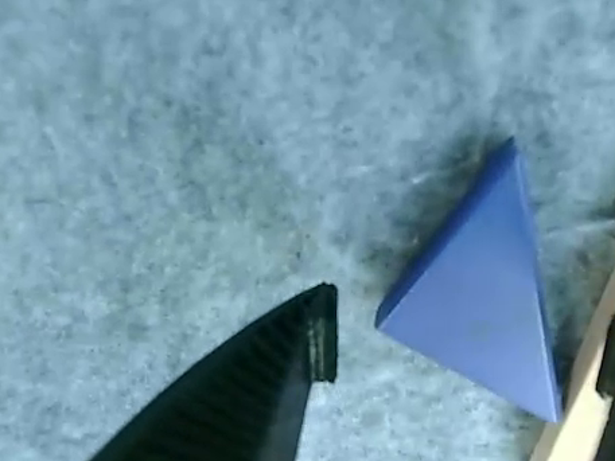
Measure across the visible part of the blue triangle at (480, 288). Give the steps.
Real size ≈ 3.3 cm
Edge pixels: (380, 304), (539, 279)
Apparent size = sqrt((539 - 380)^2 + (304 - 279)^2) = 161 px
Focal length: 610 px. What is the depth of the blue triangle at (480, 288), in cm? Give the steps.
Distance = focal length * real size / apparent size = 610 * 3.3 / 161 = 12.5 cm
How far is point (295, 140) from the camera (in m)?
0.114
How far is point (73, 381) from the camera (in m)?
0.146
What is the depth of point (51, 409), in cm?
15.1
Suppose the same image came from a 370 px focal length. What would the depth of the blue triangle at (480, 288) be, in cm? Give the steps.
Distance = focal length * real size / apparent size = 370 * 3.3 / 161 = 7.6 cm
